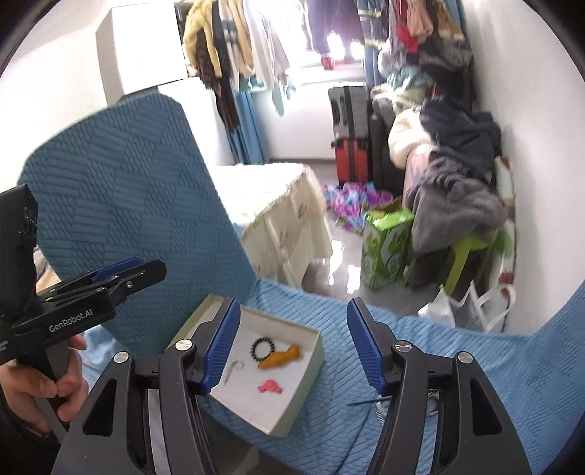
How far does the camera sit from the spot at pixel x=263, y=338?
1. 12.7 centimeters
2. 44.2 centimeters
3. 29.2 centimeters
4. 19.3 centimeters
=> 2. 44.2 centimeters
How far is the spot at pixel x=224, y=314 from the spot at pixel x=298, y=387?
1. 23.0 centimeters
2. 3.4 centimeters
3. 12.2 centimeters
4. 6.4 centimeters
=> 1. 23.0 centimeters
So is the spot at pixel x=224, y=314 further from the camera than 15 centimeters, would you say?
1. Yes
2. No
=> 2. No
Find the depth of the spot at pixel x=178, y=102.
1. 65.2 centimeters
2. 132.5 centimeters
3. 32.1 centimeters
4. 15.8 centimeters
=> 3. 32.1 centimeters
